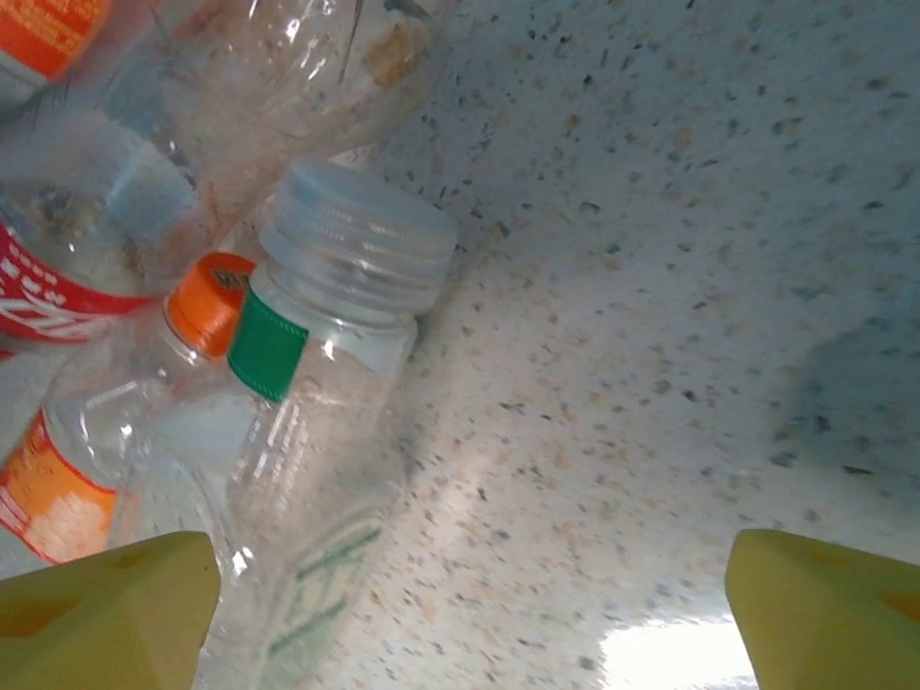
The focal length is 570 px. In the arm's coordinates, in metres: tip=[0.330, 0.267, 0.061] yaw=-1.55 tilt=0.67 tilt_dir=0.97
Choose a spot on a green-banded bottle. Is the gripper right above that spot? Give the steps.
Green-banded bottle: at (309, 431)
Spot straight below the gripper: (578, 481)
Error right in the picture ≈ -0.047 m
Error up in the picture ≈ 0.014 m
Picture right, in the arm's axes = (cos(yaw), sin(yaw)) = (cos(-1.55), sin(-1.55)) = (0.021, -1.000)
Picture up, in the arm's axes = (-sin(yaw), cos(yaw)) = (1.000, 0.021)
Move = error right * picture right + error up * picture up = -0.047 * (0.021, -1.000) + 0.014 * (1.000, 0.021) = (0.013, 0.047) m
Goal = tip + move = (0.330, 0.267) + (0.013, 0.047) = (0.343, 0.314) m
Distance to move = sqrt(0.013^2 + 0.047^2) = 0.049 m
Lined up (within 0.02 m)? 0.049 >= 0.02, so no
